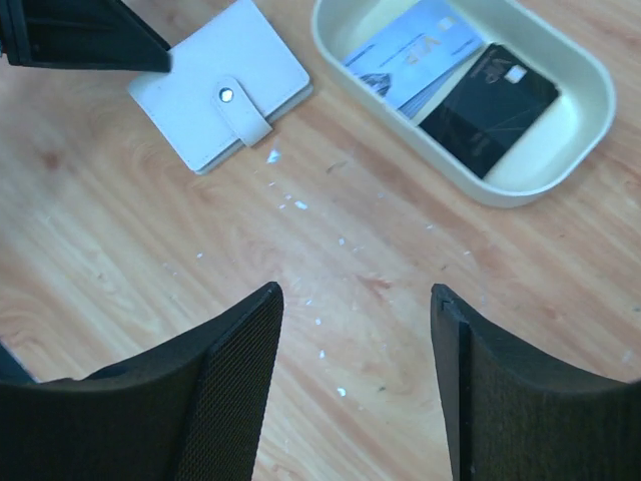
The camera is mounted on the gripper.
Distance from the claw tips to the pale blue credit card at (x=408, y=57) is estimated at 20.5 cm.
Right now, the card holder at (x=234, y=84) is 20.3 cm from the gripper tips.
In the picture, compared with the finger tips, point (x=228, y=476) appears lower.
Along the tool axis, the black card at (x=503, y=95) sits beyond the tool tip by 17.4 cm.
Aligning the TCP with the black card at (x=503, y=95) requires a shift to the right.
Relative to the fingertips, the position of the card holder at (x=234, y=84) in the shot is higher.
